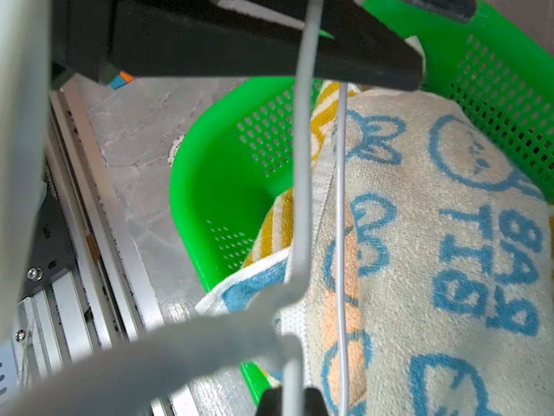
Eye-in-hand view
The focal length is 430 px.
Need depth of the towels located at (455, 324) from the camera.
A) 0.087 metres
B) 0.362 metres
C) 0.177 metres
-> C
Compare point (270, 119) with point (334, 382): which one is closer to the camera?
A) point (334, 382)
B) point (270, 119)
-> A
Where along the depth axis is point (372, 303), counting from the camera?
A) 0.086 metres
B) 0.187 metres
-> B
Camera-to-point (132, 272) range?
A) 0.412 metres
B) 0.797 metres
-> A
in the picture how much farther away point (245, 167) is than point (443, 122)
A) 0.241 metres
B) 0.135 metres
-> B
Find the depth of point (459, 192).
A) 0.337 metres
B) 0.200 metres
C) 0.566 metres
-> B
